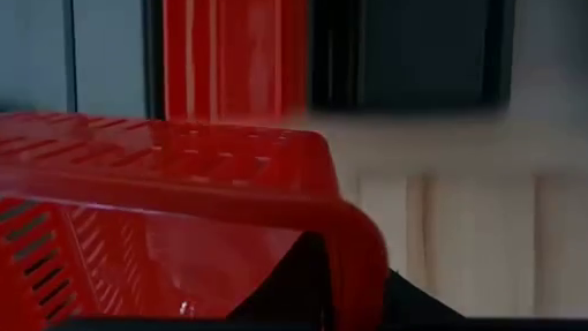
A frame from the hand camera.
[request] What depth does the camera see the spot at pixel (568, 329) at? Round it.
[reply] approx. 0.03 m
[request] From the camera, how far is the spot at pixel (450, 223)? Round it.
[reply] approx. 0.30 m
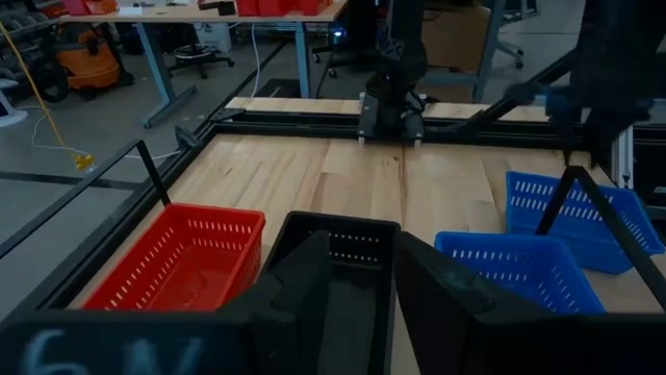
[request] What depth does the camera see the spot at pixel (613, 276) at? Round it.
[reply] approx. 0.40 m
[request] From the camera, how far is the spot at pixel (283, 86)? Round it.
[reply] approx. 2.82 m
